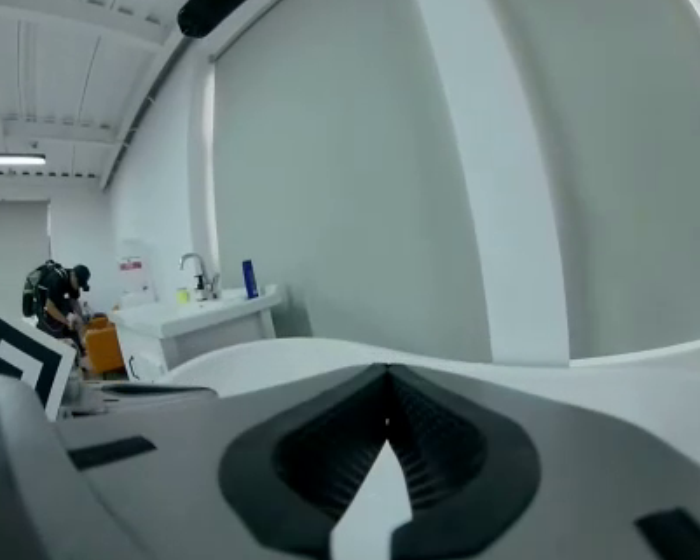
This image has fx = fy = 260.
Pixel x=199, y=56 sits 143.8 cm from the camera.
In this image, the depth of pixel x=463, y=238 is roughly 79.6 cm.
Pixel x=442, y=21 appears at a camera distance of 53.9 cm.
The distance from pixel x=446, y=318 to pixel x=199, y=56 is 238.5 cm.
